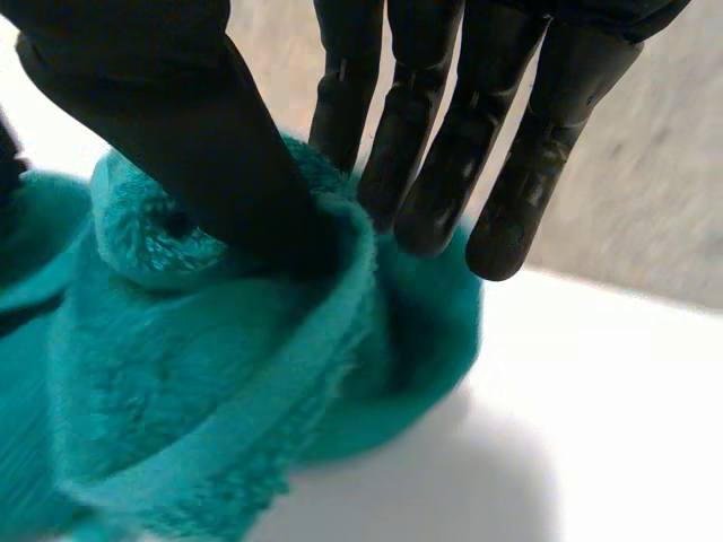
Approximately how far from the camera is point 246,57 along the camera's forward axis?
70.6 cm

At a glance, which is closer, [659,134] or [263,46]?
[659,134]

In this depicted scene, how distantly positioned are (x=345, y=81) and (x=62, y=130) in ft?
2.070

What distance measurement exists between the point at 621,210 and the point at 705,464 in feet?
0.902

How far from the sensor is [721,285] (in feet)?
1.466

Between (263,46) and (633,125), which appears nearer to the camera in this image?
(633,125)

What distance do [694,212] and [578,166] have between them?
12.0 centimetres

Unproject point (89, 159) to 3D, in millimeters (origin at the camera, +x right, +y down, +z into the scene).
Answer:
(-391, -157, 645)

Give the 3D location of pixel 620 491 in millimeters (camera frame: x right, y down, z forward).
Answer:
(169, 144, 282)

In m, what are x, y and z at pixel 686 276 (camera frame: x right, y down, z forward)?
(0.344, 0.009, 0.461)

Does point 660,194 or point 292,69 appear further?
point 292,69

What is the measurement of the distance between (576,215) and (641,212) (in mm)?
63

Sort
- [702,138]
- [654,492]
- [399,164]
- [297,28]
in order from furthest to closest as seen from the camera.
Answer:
1. [297,28]
2. [702,138]
3. [654,492]
4. [399,164]

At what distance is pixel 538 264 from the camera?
53.4cm

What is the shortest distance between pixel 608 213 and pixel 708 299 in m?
0.130

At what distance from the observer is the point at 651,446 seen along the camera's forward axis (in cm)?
30.3

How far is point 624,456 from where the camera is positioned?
29.8 centimetres

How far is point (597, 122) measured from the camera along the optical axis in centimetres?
48.0

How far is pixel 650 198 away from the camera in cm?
46.6

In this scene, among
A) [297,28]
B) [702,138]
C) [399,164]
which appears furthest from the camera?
[297,28]

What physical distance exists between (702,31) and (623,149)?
121mm

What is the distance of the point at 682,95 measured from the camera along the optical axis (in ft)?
1.438

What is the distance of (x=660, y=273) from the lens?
1.551 feet
